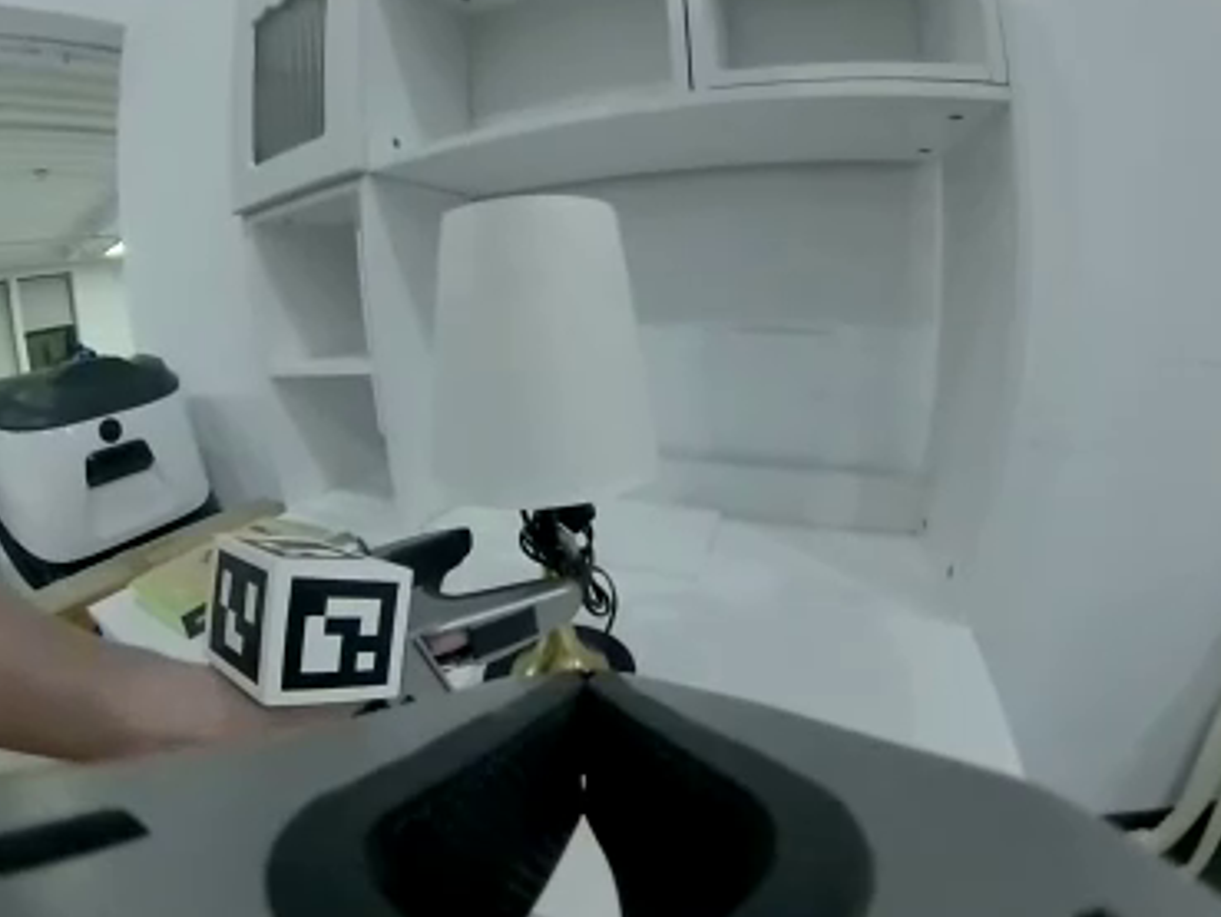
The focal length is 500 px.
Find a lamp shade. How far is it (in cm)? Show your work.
Location: (531, 349)
Edges: (527, 195), (551, 505)
Span in the image = √((551 − 527)² + (505 − 195)²) = 311 px
True span ≈ 17.6 cm
Depth = focal length × true span ÷ span in the image = 500 × 17.6 ÷ 311 = 28.3 cm
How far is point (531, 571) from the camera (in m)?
0.607
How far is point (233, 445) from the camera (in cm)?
126.8
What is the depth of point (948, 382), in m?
0.549
